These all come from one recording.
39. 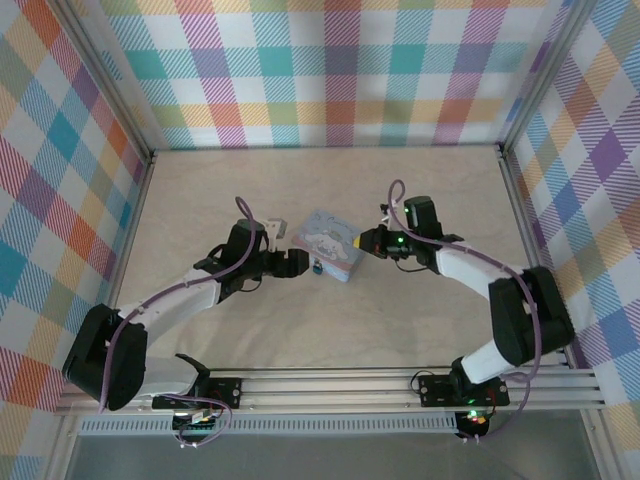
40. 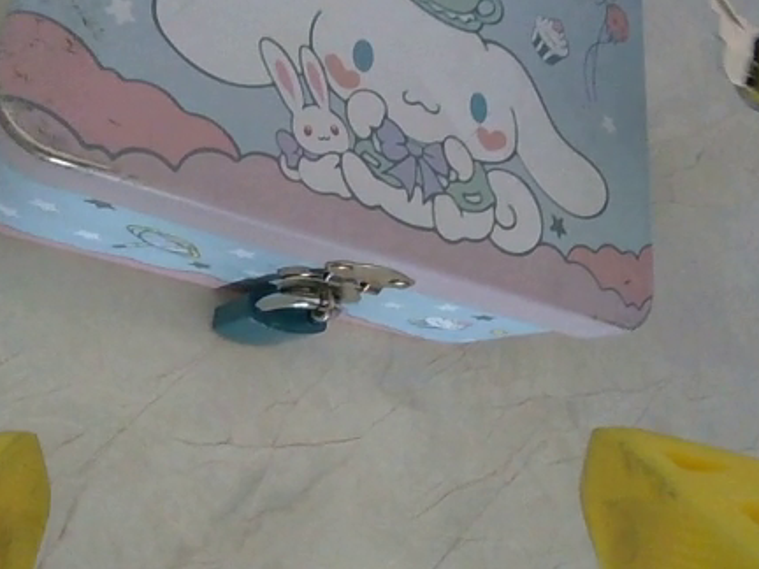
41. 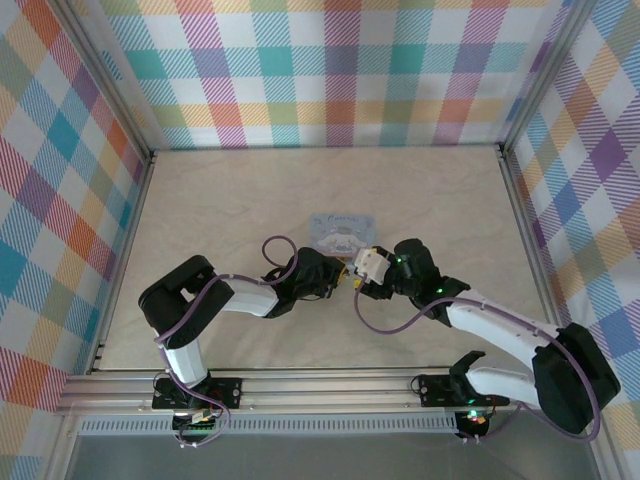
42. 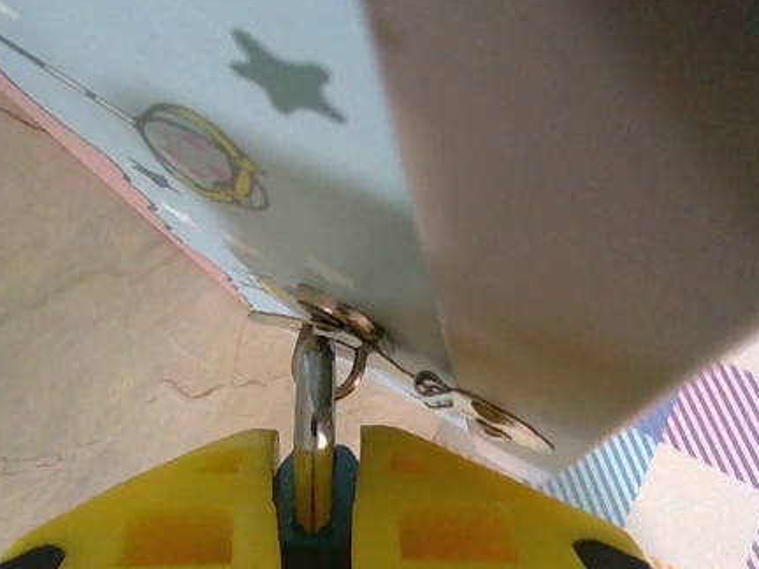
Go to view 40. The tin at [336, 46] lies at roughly 154 mm from the camera.
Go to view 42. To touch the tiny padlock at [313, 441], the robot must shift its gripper 0 mm left, 12 mm up and 8 mm back.
